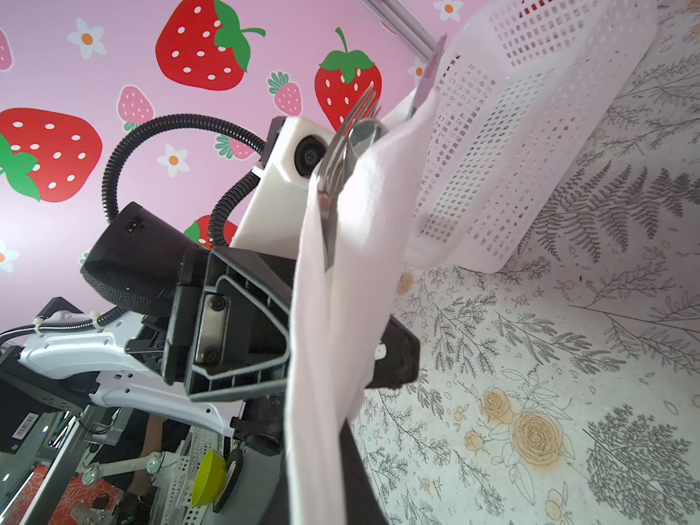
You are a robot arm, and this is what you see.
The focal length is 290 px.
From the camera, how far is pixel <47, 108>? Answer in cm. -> 50.1
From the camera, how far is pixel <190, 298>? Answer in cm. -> 14.6
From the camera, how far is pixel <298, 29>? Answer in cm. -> 62.6
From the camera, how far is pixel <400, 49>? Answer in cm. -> 71.6
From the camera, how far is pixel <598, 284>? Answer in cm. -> 26.7
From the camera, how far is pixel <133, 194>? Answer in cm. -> 57.8
